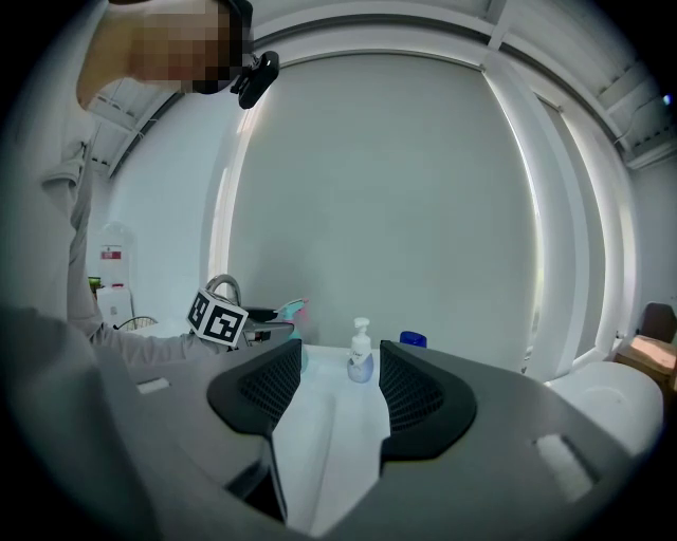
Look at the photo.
Find the depth of the point at (354, 152).

roughly 59.7 cm

Need depth of the point at (420, 186) from the camera.

roughly 55.5 cm

Between the point at (354, 371) and the point at (449, 201), which is further from where the shot was taken?

the point at (449, 201)

Please determine how far apart the point at (449, 201) and the point at (467, 145) are.

roughly 35.5 cm

Looking at this photo, what's the depth of the point at (467, 145)?

roughly 52.0 cm

